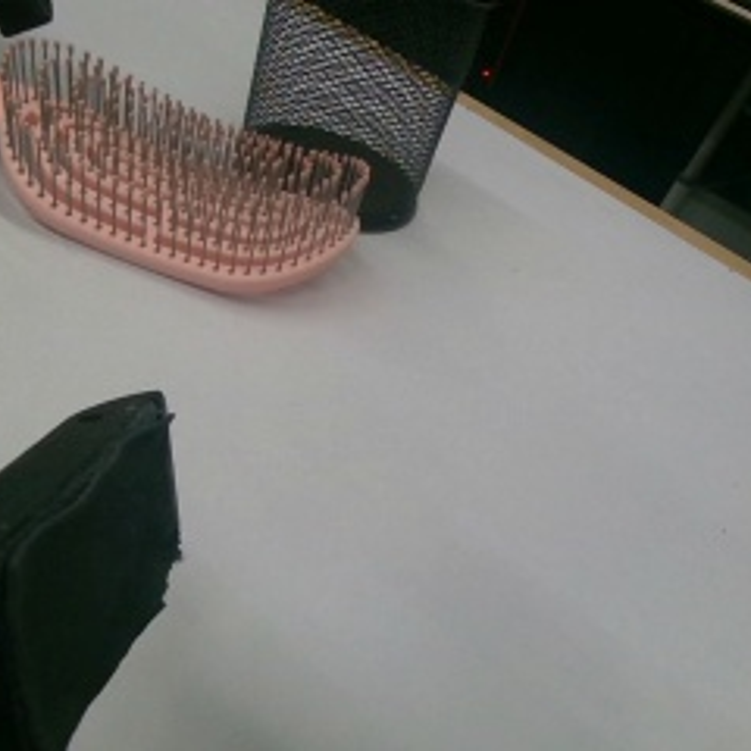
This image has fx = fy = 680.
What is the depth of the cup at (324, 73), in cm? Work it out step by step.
True size ≈ 7.9 cm
Endpoints: (257, 47), (446, 122)
Size in the image = √((446 − 257)² + (122 − 47)²) = 203 px
Distance = focal length × true size ÷ size in the image = 680 × 7.9 ÷ 203 = 26.5 cm
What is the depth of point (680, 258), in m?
0.391
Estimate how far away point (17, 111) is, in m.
0.214
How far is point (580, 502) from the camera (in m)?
0.208
